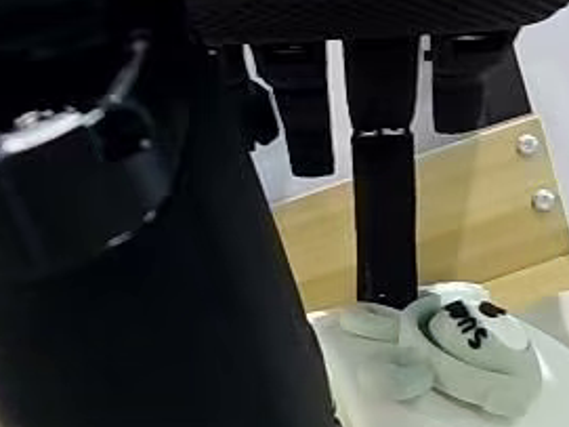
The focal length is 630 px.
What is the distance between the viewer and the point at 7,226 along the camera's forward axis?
5.3cm

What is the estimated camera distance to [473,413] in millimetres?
120

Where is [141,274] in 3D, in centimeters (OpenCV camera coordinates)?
(-1.3, 0.5, 5.8)

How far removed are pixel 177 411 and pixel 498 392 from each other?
0.253 feet

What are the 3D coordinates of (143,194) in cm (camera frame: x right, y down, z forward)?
(-1.2, -0.2, 5.5)

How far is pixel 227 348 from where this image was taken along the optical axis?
0.064m

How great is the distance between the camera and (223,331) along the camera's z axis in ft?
0.209

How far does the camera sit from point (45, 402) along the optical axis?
0.203ft

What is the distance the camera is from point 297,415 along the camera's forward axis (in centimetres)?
7.2

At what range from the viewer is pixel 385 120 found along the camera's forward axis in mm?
150

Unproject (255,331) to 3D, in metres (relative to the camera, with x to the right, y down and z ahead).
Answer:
(-0.003, 0.012, 0.067)

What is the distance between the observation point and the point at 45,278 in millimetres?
55

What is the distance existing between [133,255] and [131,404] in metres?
0.016

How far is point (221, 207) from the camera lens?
6.2 centimetres
